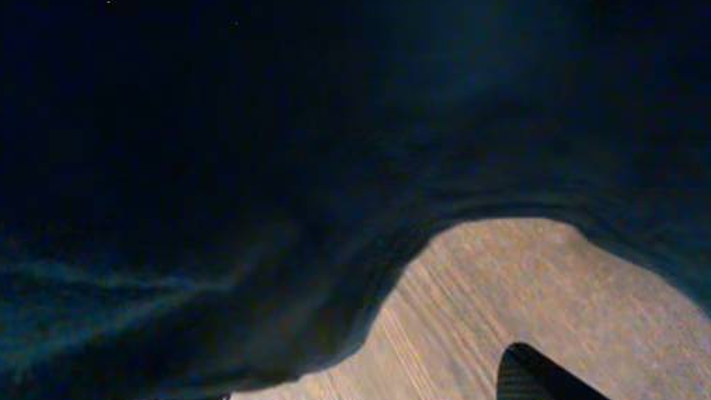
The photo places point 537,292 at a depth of 0.26 m.
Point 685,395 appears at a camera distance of 0.23 m.
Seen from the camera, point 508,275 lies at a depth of 0.26 m.
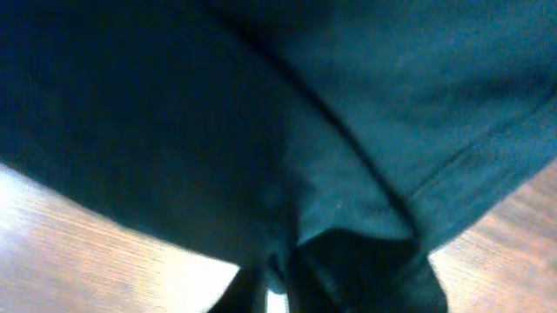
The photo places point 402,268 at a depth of 0.12 m.
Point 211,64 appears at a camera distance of 0.09 m.
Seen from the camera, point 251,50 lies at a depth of 0.09 m.
